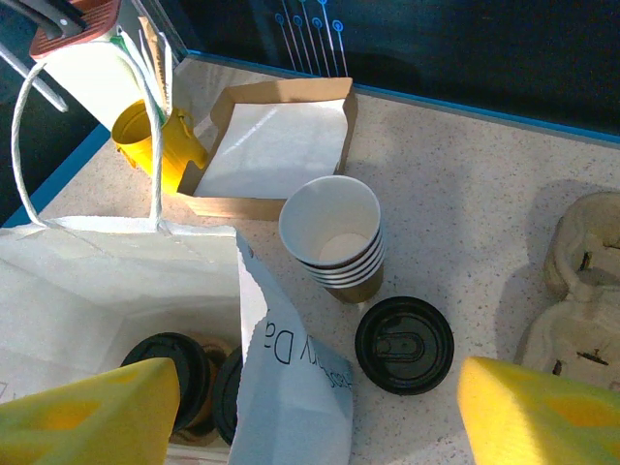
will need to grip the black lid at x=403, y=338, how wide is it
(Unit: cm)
8.9 centimetres

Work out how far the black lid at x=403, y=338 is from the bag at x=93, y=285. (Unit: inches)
11.0 inches

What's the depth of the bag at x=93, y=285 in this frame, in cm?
30.4 centimetres

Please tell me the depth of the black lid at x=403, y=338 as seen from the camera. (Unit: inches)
14.5 inches

